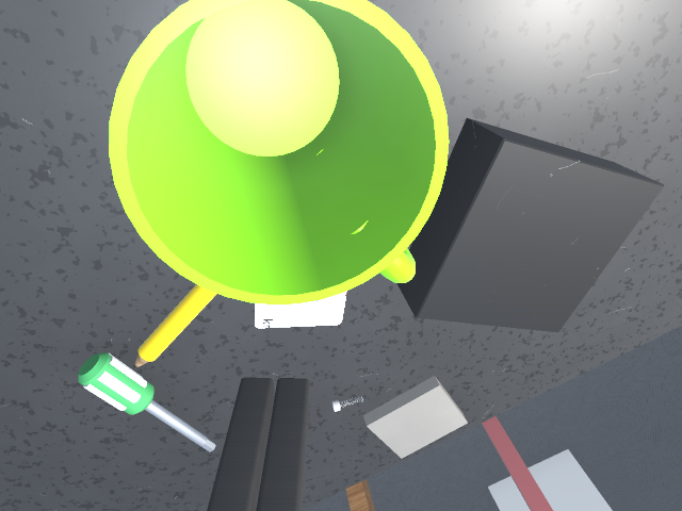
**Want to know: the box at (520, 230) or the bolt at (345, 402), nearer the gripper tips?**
the box

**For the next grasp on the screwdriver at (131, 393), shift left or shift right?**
left

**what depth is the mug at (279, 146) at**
about 18.7 centimeters

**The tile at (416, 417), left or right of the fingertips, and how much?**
right: 7.9 centimeters

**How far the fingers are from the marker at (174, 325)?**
about 11.8 centimeters

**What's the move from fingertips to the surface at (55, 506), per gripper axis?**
left: 18.7 centimeters, down: 21.2 centimeters, forward: 7.6 centimeters

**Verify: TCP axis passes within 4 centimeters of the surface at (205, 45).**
no

